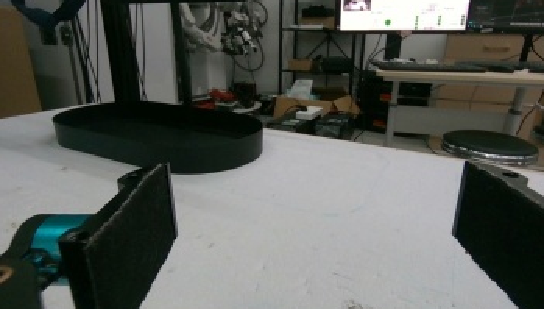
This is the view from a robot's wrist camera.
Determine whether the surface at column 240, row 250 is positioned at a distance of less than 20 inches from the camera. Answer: yes
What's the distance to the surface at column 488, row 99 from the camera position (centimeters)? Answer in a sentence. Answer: Seen from the camera, the surface at column 488, row 99 lies at a depth of 232.4 centimeters.
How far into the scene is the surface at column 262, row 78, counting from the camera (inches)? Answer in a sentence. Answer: The range from the camera to the surface at column 262, row 78 is 136.4 inches.
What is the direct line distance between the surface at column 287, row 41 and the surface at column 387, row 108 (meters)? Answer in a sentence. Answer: The direct distance between the surface at column 287, row 41 and the surface at column 387, row 108 works out to 1.218 meters.
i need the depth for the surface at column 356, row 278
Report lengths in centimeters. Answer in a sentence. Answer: The range from the camera to the surface at column 356, row 278 is 19.8 centimeters.
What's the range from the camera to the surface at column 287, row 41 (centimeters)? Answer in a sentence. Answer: From the lens, the surface at column 287, row 41 is about 339.1 centimeters away.
